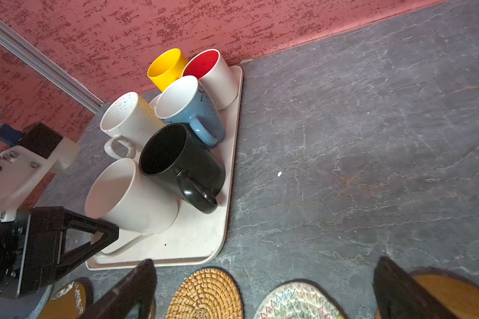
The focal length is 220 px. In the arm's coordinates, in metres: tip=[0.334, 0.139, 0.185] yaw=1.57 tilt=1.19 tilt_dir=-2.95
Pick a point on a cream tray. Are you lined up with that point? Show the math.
Cream tray: at (188, 241)
Spot straight below the gripper: (332, 308)
Offset right in the image ~ -0.188 m
Offset up in the image ~ 0.082 m
Image right, in the arm's axes = (cos(yaw), sin(yaw)) = (cos(1.57), sin(1.57)) = (0.001, 1.000)
Image up, in the arm's axes = (-sin(yaw), cos(yaw)) = (-1.000, 0.001)
Move = offset right * image right + offset up * image up = -0.188 * (0.001, 1.000) + 0.082 * (-1.000, 0.001) = (-0.082, -0.188) m
New position = tip + move = (0.334, 0.139) + (-0.082, -0.188) = (0.252, -0.049) m
Length of the move = sqrt((-0.082)**2 + (-0.188)**2) = 0.205 m
Lined up (within 0.02 m)? 0.205 >= 0.02, so no
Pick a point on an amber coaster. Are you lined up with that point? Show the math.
Amber coaster: at (463, 310)
Spot straight below the gripper: (332, 308)
Offset right in the image ~ 0.102 m
Offset up in the image ~ -0.006 m
Image right, in the arm's axes = (cos(yaw), sin(yaw)) = (cos(1.57), sin(1.57)) = (0.001, 1.000)
Image up, in the arm's axes = (-sin(yaw), cos(yaw)) = (-1.000, 0.001)
Move = offset right * image right + offset up * image up = 0.102 * (0.001, 1.000) + (-0.006) * (-1.000, 0.001) = (0.006, 0.102) m
New position = tip + move = (0.334, 0.139) + (0.006, 0.102) = (0.340, 0.241) m
Length of the move = sqrt(0.006**2 + 0.102**2) = 0.102 m
Lined up (within 0.02 m)? 0.102 >= 0.02, so no
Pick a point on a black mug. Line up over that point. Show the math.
Black mug: at (181, 159)
Spot straight below the gripper: (332, 308)
Offset right in the image ~ -0.142 m
Offset up in the image ~ 0.146 m
Image right, in the arm's axes = (cos(yaw), sin(yaw)) = (cos(1.57), sin(1.57)) = (0.001, 1.000)
Image up, in the arm's axes = (-sin(yaw), cos(yaw)) = (-1.000, 0.001)
Move = offset right * image right + offset up * image up = -0.142 * (0.001, 1.000) + 0.146 * (-1.000, 0.001) = (-0.146, -0.142) m
New position = tip + move = (0.334, 0.139) + (-0.146, -0.142) = (0.188, -0.003) m
Length of the move = sqrt((-0.146)**2 + (-0.142)**2) = 0.204 m
Already lined up (within 0.02 m)? 0.204 >= 0.02, so no
